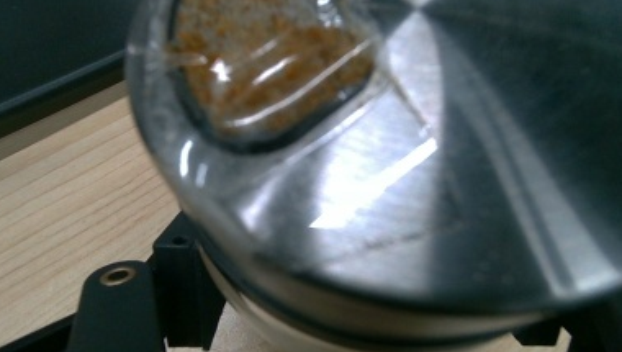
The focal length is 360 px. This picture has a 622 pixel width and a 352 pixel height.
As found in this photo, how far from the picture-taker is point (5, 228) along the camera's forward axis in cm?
11.1

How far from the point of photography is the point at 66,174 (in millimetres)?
122

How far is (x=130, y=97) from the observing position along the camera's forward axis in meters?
0.131

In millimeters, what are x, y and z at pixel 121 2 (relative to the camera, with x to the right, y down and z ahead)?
(-87, -80, 163)

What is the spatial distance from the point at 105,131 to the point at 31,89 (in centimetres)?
3.0

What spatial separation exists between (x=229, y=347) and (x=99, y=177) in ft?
0.252

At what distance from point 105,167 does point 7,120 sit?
0.038 m

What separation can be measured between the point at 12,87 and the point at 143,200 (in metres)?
0.071

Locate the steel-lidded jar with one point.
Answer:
[387, 174]

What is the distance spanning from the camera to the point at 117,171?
12.2 cm

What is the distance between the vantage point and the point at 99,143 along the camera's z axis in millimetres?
128

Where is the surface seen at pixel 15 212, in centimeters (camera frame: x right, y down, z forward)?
(-9.6, 1.2, 11.4)

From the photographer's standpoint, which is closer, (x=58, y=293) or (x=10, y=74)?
(x=58, y=293)

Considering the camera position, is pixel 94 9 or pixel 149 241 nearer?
pixel 149 241

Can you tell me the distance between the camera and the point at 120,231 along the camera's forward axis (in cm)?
11.1

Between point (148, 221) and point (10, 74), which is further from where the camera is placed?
point (10, 74)

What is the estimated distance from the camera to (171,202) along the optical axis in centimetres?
11.5

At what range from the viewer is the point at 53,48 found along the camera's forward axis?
145 mm
